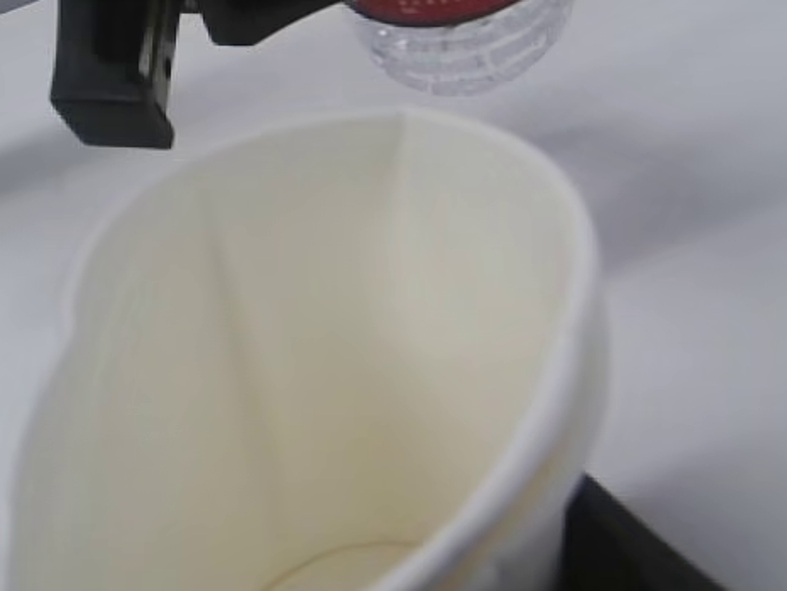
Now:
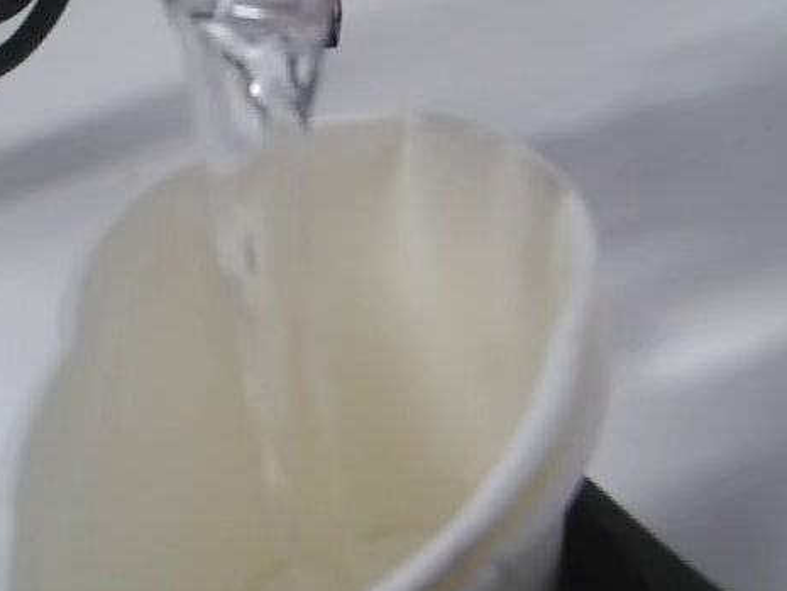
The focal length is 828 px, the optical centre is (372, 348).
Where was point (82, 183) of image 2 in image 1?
[15, 203]
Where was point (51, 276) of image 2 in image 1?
out of view
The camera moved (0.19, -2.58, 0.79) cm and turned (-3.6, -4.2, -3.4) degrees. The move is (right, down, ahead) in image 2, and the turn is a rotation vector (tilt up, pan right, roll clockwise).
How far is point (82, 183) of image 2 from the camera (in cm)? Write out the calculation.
Same point in image 1: (15, 203)
Lens distortion: small
Corrected for the turn = (15, 203) rotated by (3.6, 4.2, 3.4) degrees = (91, 135)
Disparity in y = 135 - 183 = -48 px
Pixels from centre = 135 - 348 = -213 px
Depth = (focal length · move down - pixels from centre · move ahead) / disparity = (828 · (-2.58) - (-213) · 0.79) / (-48) = (-2136.24 - (-168.27)) / (-48) = -1967.97 / (-48) = 41.0 cm
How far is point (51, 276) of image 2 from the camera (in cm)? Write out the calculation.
Same point in image 1: out of view, so can't triangulate
Depth by eye ≈ 35.2 cm
